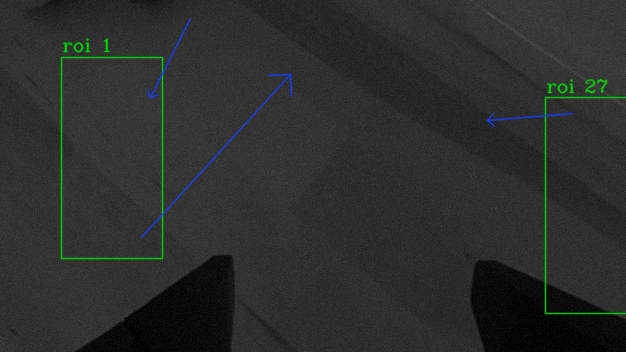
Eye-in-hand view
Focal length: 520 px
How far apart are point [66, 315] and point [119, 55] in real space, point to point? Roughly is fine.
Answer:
~134 millimetres
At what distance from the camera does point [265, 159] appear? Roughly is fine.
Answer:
It's about 250 millimetres away.
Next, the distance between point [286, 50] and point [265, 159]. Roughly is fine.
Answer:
They're about 56 millimetres apart.
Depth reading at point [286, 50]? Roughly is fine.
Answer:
I'd say 259 millimetres.
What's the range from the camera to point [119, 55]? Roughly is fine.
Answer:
I'd estimate 269 millimetres.
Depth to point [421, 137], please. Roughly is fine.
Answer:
Around 245 millimetres.
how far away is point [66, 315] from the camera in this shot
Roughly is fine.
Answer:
Depth: 247 millimetres.
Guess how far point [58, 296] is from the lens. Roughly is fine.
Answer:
The depth is 249 millimetres.
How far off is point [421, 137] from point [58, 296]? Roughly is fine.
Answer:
Straight line: 192 millimetres.
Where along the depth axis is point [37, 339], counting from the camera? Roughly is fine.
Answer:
That's 246 millimetres.
